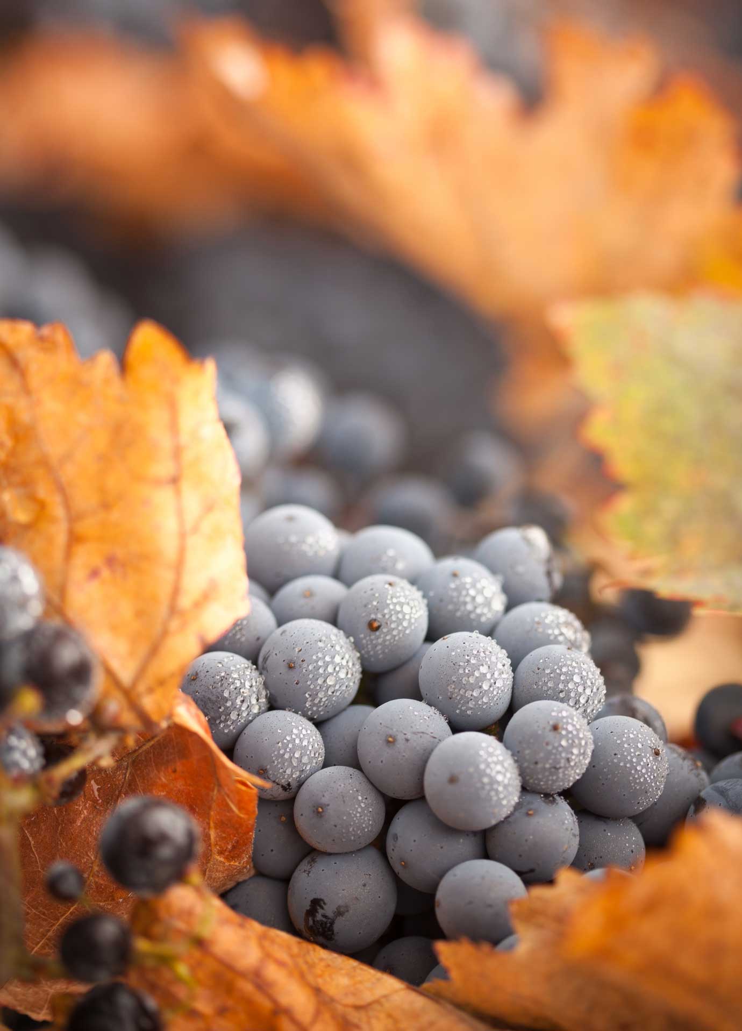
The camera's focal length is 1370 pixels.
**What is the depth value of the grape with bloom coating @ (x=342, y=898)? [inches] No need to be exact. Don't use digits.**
seven inches

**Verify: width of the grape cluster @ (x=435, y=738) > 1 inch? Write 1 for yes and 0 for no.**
1

